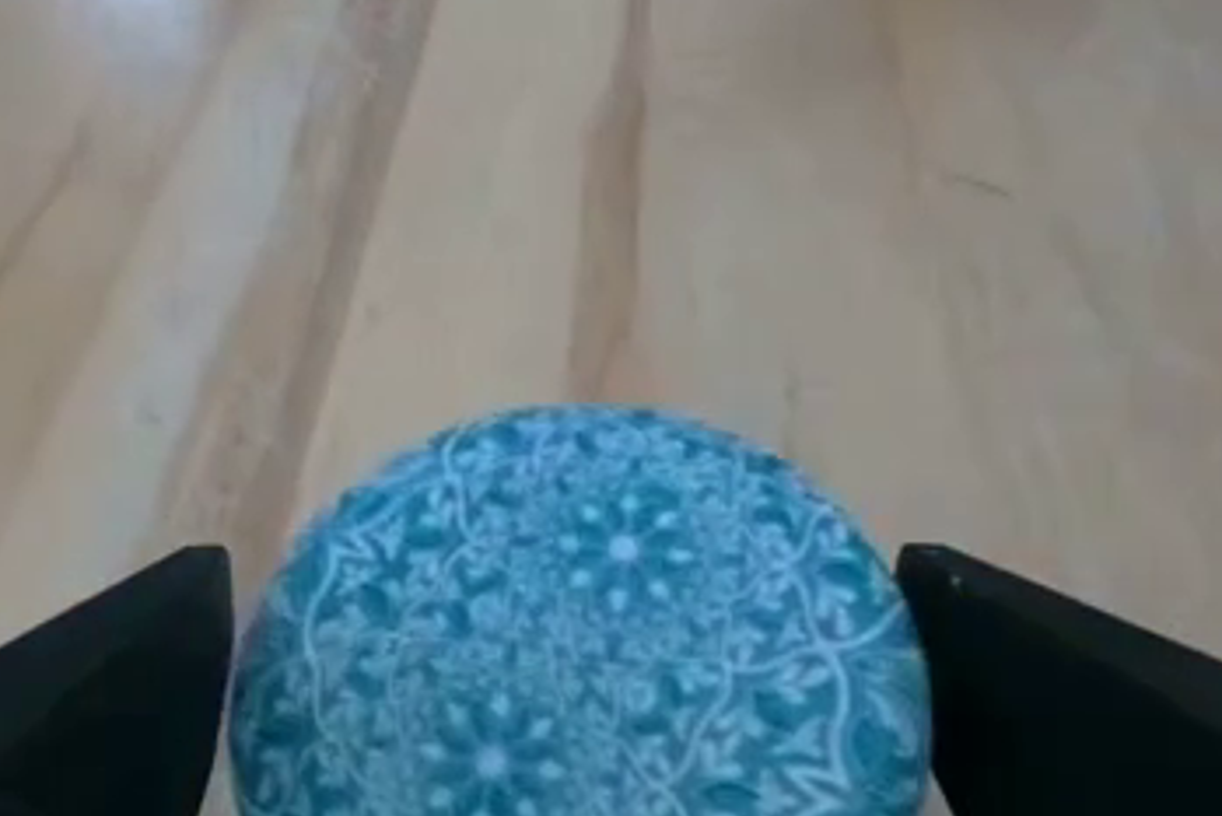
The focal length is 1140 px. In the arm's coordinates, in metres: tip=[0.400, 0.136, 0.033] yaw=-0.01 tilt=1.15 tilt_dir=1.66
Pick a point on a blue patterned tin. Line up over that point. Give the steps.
Blue patterned tin: pixel (582, 705)
Spot straight below the gripper: (555, 590)
Offset right in the picture ~ 0.001 m
Offset up in the picture ~ -0.015 m
Picture right, in the arm's axes = (cos(yaw), sin(yaw)) = (cos(-0.01), sin(-0.01)) = (1.000, -0.010)
Picture up, in the arm's axes = (-sin(yaw), cos(yaw)) = (0.010, 1.000)
Move = offset right * picture right + offset up * picture up = 0.001 * (1.000, -0.010) + (-0.015) * (0.010, 1.000) = (0.001, -0.015) m
New position = tip + move = (0.400, 0.136) + (0.001, -0.015) = (0.401, 0.121) m
Length of the move = sqrt(0.001**2 + (-0.015)**2) = 0.015 m
Lined up before the move (within 0.02 m)? 0.015 < 0.02, so yes
